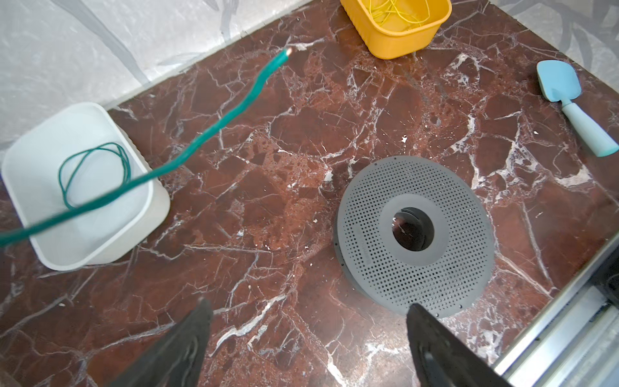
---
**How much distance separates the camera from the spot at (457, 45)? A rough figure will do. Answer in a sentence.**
The camera is 47 cm from the spot at (457, 45).

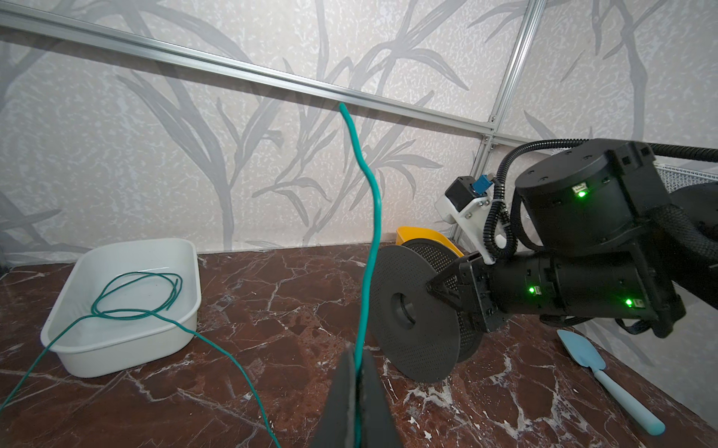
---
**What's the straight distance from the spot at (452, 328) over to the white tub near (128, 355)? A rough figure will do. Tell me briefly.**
Around 42 cm.

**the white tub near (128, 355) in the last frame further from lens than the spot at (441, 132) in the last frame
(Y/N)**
N

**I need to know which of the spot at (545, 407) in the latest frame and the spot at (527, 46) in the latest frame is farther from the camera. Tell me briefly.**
The spot at (527, 46) in the latest frame.

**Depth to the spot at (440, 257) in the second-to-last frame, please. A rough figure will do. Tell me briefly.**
Close to 27 cm.

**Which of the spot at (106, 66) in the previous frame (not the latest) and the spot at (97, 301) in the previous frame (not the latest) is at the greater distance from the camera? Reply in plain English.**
The spot at (106, 66) in the previous frame (not the latest), by depth.

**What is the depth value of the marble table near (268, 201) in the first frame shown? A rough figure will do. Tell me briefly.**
37 cm or so.

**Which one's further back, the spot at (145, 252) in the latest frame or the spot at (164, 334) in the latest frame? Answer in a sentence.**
That would be the spot at (145, 252) in the latest frame.

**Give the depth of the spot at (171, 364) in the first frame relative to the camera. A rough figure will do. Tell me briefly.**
7 cm or so.

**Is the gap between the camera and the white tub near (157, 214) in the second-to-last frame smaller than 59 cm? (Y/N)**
Y

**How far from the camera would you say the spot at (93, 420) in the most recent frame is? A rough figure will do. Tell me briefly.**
29 cm, roughly.

